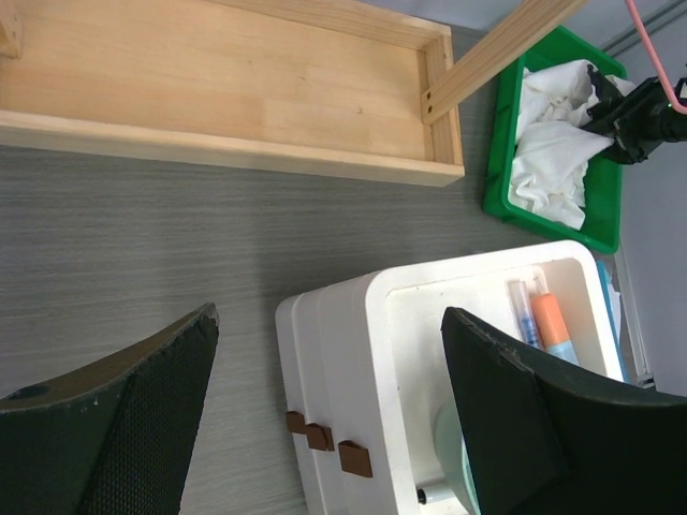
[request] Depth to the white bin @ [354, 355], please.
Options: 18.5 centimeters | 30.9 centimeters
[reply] 30.9 centimeters
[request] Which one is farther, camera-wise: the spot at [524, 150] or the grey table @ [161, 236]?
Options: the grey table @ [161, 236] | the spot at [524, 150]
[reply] the spot at [524, 150]
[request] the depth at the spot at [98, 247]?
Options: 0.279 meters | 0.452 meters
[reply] 0.452 meters
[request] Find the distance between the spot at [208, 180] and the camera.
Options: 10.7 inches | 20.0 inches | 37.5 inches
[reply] 20.0 inches
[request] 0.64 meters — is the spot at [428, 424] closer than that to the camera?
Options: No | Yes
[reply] Yes
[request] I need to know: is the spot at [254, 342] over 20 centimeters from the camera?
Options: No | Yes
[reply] Yes
